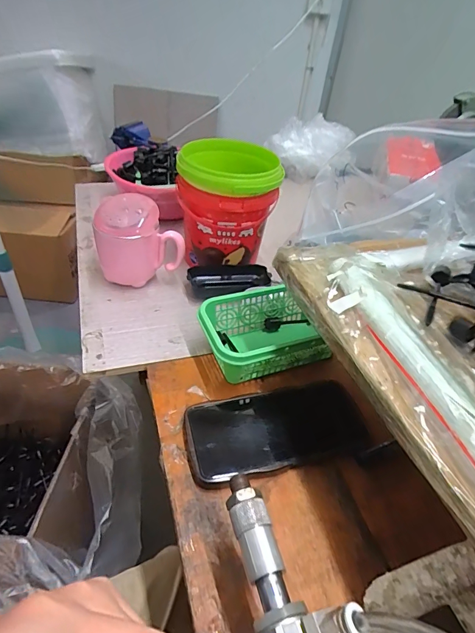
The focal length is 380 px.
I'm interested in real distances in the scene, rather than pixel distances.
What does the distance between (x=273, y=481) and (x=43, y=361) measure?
1.896ft

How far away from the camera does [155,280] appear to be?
0.532m

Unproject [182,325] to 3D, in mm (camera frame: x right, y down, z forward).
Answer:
(-67, 11, 465)

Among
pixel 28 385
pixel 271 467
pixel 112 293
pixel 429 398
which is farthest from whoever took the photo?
pixel 28 385

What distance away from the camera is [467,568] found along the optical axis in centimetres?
24.0

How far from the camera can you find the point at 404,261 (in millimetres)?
336

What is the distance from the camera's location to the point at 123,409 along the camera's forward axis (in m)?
0.668

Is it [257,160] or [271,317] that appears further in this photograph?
[257,160]

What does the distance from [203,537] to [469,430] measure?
203 mm

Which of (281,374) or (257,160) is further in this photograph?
(257,160)

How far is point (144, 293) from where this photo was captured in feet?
1.675

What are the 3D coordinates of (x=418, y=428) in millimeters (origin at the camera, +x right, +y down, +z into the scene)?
(102, 63, 218)

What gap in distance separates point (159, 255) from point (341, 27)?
142.4 centimetres

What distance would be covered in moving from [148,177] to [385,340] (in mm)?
488

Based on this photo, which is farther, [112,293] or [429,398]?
[112,293]

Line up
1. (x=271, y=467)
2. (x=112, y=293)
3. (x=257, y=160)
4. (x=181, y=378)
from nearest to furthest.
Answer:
(x=271, y=467)
(x=181, y=378)
(x=112, y=293)
(x=257, y=160)

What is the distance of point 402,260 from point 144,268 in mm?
312

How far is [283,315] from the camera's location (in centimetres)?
46.9

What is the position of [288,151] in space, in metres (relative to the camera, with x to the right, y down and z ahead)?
(0.107, -0.344, 0.804)

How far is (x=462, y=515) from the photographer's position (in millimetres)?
188

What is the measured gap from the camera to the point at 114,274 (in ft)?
1.675

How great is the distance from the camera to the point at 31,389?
75.8cm

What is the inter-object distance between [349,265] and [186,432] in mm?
206
